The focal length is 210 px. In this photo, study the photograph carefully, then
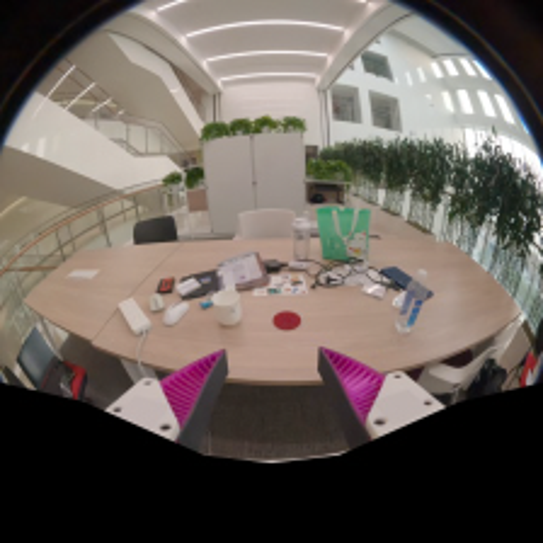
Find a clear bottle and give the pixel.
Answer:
(408,304)

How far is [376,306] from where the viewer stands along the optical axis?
0.71m

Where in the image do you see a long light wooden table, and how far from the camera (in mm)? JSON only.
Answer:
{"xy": [292, 340], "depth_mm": 598}

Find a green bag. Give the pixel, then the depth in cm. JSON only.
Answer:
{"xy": [343, 231], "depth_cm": 97.2}

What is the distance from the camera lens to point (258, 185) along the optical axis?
9.931 ft

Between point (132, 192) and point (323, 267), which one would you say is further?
point (132, 192)

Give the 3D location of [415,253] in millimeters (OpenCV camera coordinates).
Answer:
(914, -109, 1127)

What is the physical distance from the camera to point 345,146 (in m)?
4.38

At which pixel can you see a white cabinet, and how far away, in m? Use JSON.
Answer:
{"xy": [255, 175], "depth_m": 2.954}

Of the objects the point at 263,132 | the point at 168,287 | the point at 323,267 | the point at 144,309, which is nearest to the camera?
the point at 144,309

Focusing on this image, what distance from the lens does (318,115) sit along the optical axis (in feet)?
19.02

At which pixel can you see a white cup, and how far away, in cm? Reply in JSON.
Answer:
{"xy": [229, 309], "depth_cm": 61.0}

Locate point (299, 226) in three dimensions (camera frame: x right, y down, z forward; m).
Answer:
(0.122, -0.201, 0.957)

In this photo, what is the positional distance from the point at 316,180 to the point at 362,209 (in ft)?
7.95

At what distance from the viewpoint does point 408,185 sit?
9.249 ft

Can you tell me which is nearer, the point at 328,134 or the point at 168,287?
the point at 168,287

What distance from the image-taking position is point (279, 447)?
1.03 m

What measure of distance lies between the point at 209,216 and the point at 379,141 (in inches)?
139.69

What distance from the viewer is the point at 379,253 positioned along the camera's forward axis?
1130 millimetres

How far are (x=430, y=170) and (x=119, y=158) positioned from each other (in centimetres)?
559.3

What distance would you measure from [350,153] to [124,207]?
5.24 m

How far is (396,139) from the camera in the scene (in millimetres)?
2687
